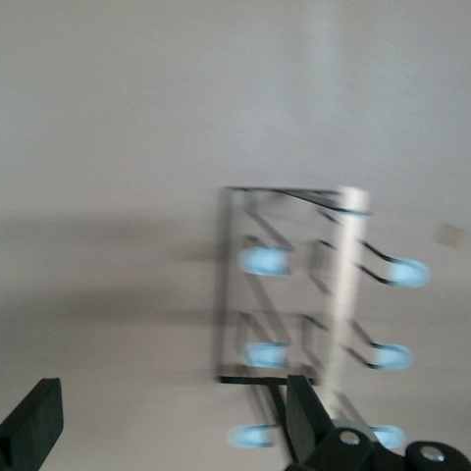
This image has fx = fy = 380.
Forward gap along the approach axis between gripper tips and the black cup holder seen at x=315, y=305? 27 centimetres in the pointing direction.
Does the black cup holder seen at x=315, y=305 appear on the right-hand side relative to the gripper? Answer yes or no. yes
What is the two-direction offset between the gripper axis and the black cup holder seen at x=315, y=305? Move the gripper 14 centimetres right and 4 centimetres down.
